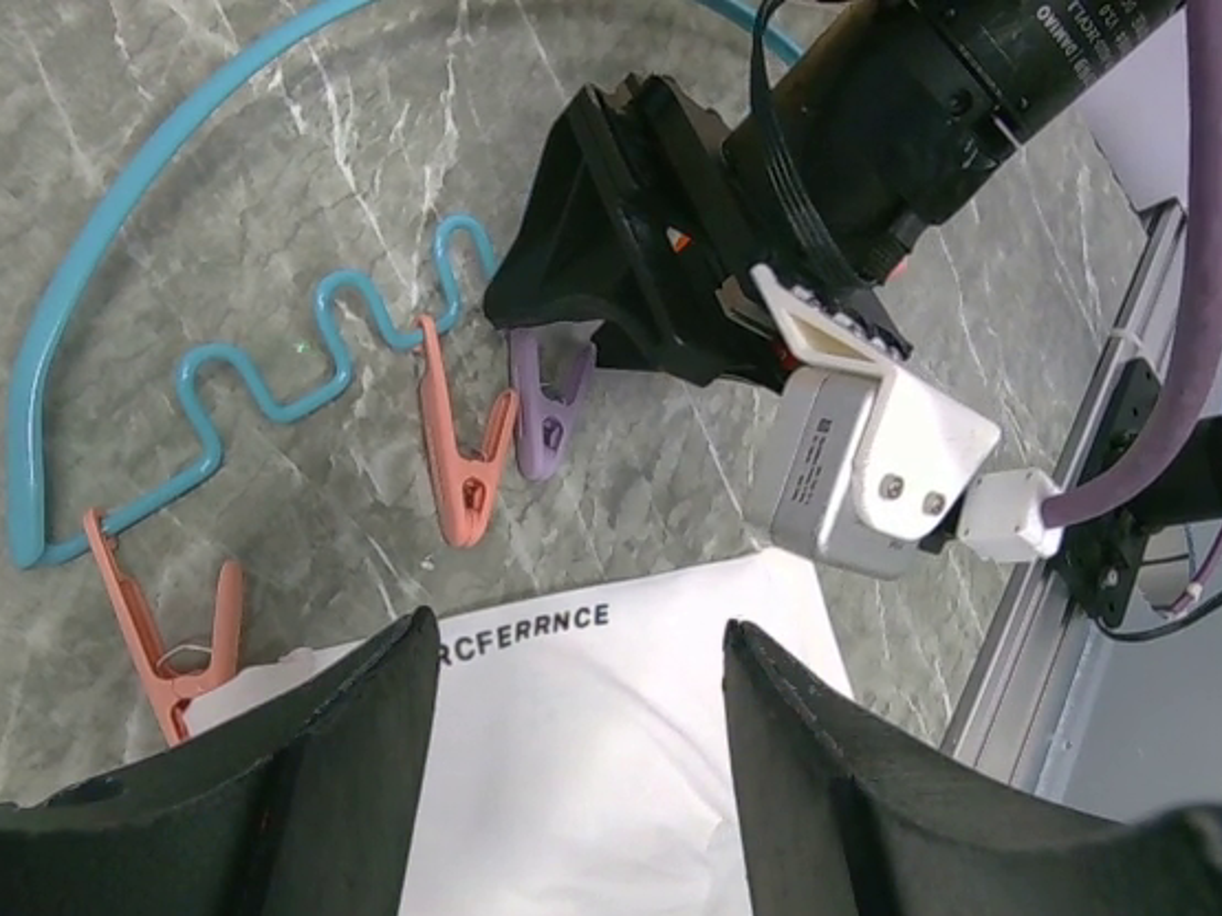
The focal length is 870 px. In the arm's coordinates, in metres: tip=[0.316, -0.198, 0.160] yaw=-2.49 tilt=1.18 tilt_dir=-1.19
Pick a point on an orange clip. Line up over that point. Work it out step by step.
Orange clip: pixel (168, 688)
Going straight down, the gripper lands at: (343, 676)
Offset right in the image ≈ -0.051 m
Offset up in the image ≈ -0.005 m
Image right, in the arm's axes = (cos(yaw), sin(yaw)) = (cos(-2.49), sin(-2.49)) = (-0.795, -0.606)
Image up, in the arm's axes = (-sin(yaw), cos(yaw)) = (0.606, -0.795)
Move = offset right × image right + offset up × image up = -0.051 × (-0.795, -0.606) + (-0.005) × (0.606, -0.795) = (0.038, 0.035) m
New position = tip + move = (0.316, -0.198) + (0.038, 0.035) = (0.354, -0.163) m
Length of the move = √(0.038² + 0.035²) = 0.052 m
Lined up to begin with (within 0.02 m)? 0.052 ≥ 0.02, so no
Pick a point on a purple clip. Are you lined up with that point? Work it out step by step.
Purple clip: pixel (544, 419)
Going straight down, the gripper lands at: (343, 676)
Offset right in the image ≈ 0.063 m
Offset up in the image ≈ 0.095 m
Image right, in the arm's axes = (cos(yaw), sin(yaw)) = (cos(-2.49), sin(-2.49)) = (-0.795, -0.606)
Image up, in the arm's axes = (-sin(yaw), cos(yaw)) = (0.606, -0.795)
Move = offset right × image right + offset up × image up = 0.063 × (-0.795, -0.606) + 0.095 × (0.606, -0.795) = (0.007, -0.114) m
New position = tip + move = (0.316, -0.198) + (0.007, -0.114) = (0.323, -0.312) m
Length of the move = √(0.007² + (-0.114)²) = 0.114 m
Lined up (within 0.02 m)? 0.114 ≥ 0.02, so no
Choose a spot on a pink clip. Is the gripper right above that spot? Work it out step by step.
Pink clip: pixel (463, 483)
Going straight down, the gripper lands at: (343, 676)
Offset right in the image ≈ 0.033 m
Offset up in the image ≈ 0.067 m
Image right, in the arm's axes = (cos(yaw), sin(yaw)) = (cos(-2.49), sin(-2.49)) = (-0.795, -0.606)
Image up, in the arm's axes = (-sin(yaw), cos(yaw)) = (0.606, -0.795)
Move = offset right × image right + offset up × image up = 0.033 × (-0.795, -0.606) + 0.067 × (0.606, -0.795) = (0.014, -0.073) m
New position = tip + move = (0.316, -0.198) + (0.014, -0.073) = (0.330, -0.271) m
Length of the move = √(0.014² + (-0.073)²) = 0.074 m
Lined up (within 0.02 m)? 0.074 ≥ 0.02, so no
